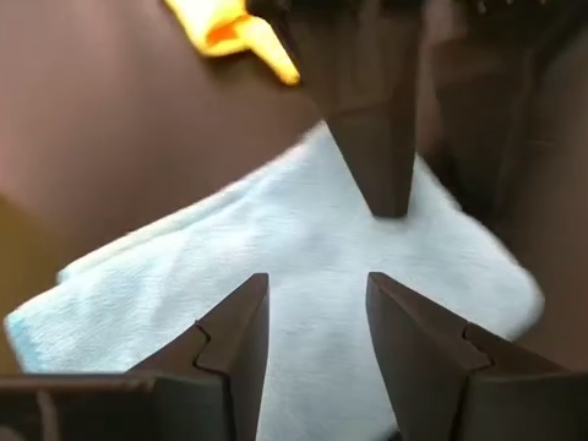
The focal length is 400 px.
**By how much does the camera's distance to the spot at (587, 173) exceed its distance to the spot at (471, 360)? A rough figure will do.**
Around 0.11 m.

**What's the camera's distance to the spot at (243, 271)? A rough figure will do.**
Around 0.16 m.

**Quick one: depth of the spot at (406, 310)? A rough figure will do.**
Around 0.08 m.

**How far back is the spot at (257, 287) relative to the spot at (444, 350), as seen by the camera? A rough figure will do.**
Around 0.03 m.

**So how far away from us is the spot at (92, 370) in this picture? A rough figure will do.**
Around 0.15 m.

